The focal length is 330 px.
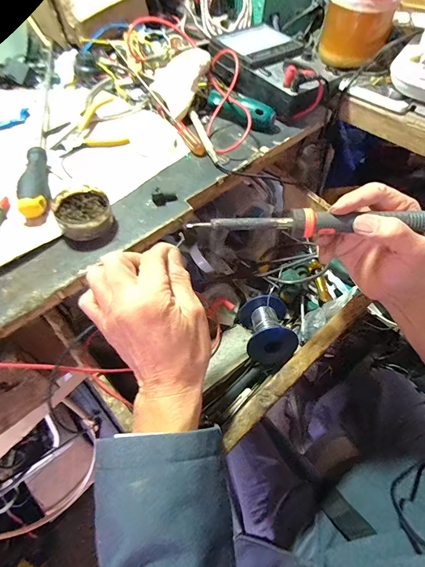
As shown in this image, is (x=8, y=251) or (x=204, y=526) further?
(x=8, y=251)

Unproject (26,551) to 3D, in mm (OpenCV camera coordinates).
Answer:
(-443, 640, 780)

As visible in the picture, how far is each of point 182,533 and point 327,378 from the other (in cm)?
84.2

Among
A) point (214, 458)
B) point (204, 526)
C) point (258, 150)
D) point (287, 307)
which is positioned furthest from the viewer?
point (287, 307)

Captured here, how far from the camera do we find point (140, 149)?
0.405m

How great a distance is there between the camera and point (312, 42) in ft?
1.829

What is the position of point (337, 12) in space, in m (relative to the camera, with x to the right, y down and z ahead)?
(0.181, -0.394, 0.476)

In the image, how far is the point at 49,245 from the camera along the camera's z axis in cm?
32.6

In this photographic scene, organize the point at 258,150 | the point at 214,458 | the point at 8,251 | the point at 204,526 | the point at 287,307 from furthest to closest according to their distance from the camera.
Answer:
the point at 287,307 → the point at 258,150 → the point at 8,251 → the point at 214,458 → the point at 204,526

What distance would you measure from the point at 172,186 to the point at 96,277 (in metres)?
0.150

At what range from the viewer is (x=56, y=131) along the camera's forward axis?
42.0 cm

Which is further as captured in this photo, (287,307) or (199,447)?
(287,307)

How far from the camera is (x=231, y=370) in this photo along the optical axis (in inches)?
16.44

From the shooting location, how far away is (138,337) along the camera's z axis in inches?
10.41

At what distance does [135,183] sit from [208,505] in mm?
325

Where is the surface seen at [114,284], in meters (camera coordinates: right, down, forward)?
(-0.082, 0.001, 0.273)

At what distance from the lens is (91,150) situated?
1.321 ft

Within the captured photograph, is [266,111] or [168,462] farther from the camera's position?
[266,111]

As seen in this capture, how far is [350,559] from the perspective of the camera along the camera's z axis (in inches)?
11.98

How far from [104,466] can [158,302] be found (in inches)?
5.26

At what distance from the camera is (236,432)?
31.8 centimetres

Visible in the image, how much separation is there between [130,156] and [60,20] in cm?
27.9

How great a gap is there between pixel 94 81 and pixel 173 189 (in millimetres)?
257
